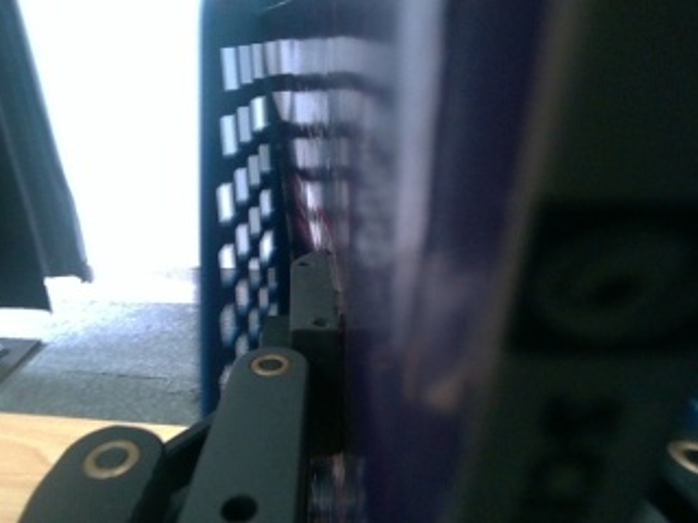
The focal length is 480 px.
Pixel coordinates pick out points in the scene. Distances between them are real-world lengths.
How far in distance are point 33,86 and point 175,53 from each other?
0.472 meters

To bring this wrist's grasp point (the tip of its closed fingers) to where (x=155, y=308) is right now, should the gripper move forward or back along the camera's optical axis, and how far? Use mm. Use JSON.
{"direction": "forward", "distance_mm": 1513}

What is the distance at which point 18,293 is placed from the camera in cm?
125.4

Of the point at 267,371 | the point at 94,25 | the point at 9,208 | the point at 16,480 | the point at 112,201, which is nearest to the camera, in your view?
the point at 267,371

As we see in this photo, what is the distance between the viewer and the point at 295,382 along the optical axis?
0.255ft

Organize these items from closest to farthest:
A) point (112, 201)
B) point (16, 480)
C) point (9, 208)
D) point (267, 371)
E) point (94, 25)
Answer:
point (267, 371) < point (16, 480) < point (9, 208) < point (94, 25) < point (112, 201)

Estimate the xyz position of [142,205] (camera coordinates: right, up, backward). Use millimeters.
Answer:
(-733, 198, -1629)

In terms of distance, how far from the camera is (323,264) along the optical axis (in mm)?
120

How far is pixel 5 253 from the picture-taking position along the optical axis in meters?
1.206

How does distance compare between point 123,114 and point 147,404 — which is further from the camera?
point 123,114

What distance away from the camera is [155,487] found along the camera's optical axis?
0.061 metres

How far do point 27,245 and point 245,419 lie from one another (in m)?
1.426

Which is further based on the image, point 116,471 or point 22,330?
point 22,330

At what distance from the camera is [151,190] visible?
160.0 cm

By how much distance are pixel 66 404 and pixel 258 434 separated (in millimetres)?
1395

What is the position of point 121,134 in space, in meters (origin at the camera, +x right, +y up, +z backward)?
(-0.756, 0.424, -1.512)

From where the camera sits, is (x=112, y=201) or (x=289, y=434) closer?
(x=289, y=434)

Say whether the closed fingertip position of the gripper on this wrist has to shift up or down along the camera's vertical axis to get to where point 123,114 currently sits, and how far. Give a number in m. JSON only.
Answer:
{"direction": "up", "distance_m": 0.486}

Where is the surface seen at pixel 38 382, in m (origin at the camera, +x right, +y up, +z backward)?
(-0.881, -0.344, -1.271)

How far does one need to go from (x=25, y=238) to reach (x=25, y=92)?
1.723 ft

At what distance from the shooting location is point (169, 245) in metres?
1.696

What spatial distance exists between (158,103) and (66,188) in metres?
0.473

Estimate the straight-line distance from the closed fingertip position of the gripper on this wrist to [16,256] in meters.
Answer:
1.426

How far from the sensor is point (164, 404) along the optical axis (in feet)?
3.980

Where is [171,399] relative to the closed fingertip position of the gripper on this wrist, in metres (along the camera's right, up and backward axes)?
(-0.472, -0.362, -1.112)

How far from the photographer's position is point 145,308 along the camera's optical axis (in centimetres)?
162.5

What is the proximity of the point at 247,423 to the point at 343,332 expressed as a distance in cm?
3.2
